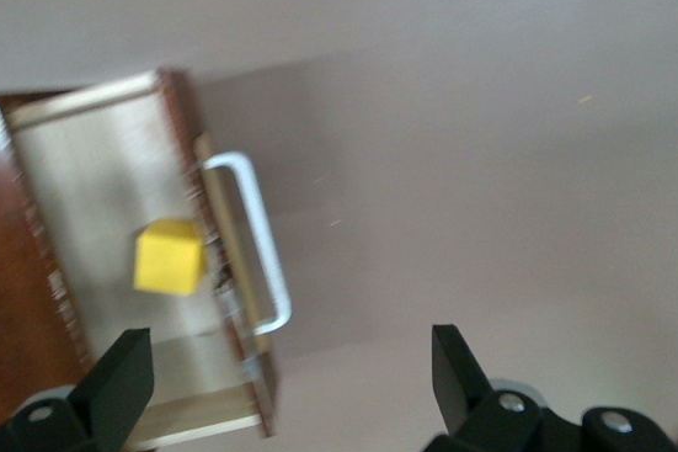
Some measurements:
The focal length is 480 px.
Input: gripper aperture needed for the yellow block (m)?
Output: 0.059 meters
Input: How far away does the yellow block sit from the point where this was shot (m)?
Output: 0.405 meters
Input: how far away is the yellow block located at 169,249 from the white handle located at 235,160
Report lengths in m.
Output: 0.094 meters
